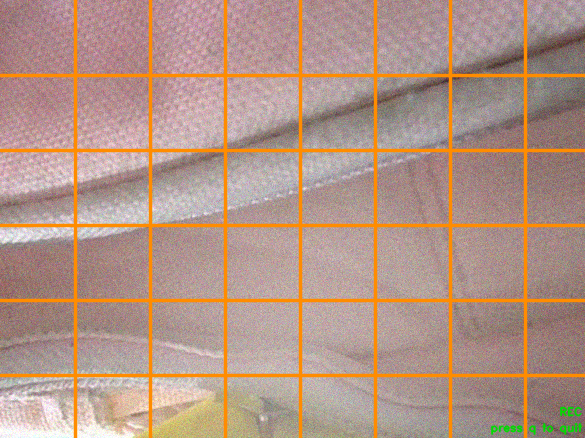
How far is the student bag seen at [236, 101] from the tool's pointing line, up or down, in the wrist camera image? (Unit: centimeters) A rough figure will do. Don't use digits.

Up: six centimetres.

